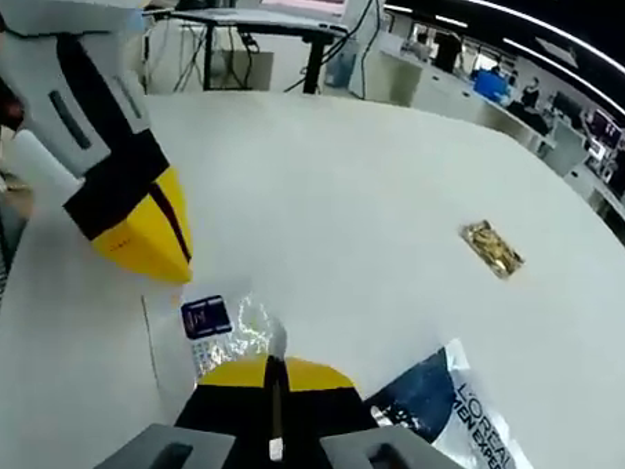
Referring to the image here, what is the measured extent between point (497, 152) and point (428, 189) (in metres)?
0.410

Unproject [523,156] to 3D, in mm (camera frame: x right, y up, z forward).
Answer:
(595, 208, 636)

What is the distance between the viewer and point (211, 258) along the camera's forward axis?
16.2 cm

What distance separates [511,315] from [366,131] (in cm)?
29.7

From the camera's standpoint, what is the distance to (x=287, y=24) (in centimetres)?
40.3

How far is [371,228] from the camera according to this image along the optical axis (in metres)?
0.219

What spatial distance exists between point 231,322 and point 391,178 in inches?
8.71

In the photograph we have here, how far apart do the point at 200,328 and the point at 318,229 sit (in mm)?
106

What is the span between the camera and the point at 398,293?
0.176 metres

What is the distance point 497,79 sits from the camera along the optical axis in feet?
6.341

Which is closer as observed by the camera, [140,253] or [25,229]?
[140,253]

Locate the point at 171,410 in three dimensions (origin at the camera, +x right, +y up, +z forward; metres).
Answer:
(-0.056, -0.074, 0.095)

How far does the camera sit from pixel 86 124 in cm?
7.5

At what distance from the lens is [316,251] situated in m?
0.186

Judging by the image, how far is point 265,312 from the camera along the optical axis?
144mm

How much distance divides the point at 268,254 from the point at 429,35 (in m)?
5.365

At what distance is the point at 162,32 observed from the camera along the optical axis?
1.200m

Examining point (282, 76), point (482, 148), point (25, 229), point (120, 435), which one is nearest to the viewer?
point (120, 435)

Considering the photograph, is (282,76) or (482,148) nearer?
(482,148)

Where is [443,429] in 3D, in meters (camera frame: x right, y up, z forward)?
(0.066, -0.093, 0.107)

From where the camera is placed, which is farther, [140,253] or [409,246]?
[409,246]

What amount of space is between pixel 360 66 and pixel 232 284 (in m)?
3.691

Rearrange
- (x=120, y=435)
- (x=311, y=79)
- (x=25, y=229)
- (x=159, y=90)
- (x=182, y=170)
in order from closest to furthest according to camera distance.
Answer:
(x=120, y=435), (x=25, y=229), (x=182, y=170), (x=311, y=79), (x=159, y=90)
